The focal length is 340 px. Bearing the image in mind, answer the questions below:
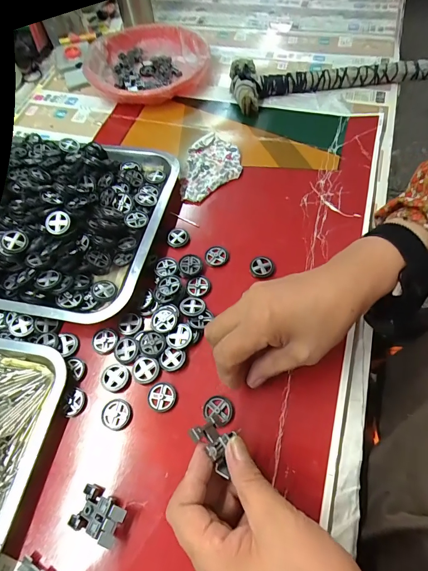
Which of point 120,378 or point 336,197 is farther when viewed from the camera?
point 336,197

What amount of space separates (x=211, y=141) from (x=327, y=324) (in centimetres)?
33.3

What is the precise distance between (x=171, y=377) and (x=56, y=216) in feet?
0.724

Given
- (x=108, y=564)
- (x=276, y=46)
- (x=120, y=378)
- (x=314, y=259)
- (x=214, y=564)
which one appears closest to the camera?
(x=214, y=564)

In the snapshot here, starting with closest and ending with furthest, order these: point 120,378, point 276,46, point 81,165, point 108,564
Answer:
point 108,564, point 120,378, point 81,165, point 276,46

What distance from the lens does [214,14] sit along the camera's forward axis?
25.46 inches

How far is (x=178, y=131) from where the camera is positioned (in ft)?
1.703

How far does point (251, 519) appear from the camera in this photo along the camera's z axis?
217mm

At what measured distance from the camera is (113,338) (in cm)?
36.1

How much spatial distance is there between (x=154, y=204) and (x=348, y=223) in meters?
0.236

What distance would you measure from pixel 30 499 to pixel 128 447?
0.304ft

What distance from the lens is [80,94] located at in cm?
57.1

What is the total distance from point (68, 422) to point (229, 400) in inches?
6.14

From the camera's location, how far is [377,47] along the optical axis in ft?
1.740

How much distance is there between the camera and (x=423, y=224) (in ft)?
0.900

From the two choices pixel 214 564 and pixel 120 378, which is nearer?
pixel 214 564

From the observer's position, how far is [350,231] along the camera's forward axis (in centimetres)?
39.7

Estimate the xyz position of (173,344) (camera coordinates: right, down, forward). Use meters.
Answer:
(-0.042, 0.060, 0.346)

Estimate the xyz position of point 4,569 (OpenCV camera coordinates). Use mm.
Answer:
(-170, 230, 276)

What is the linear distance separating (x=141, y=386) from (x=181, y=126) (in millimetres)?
384

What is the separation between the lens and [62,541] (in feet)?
0.914

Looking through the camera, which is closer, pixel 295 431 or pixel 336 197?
pixel 295 431

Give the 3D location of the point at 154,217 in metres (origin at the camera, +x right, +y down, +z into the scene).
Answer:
(-0.073, -0.083, 0.416)
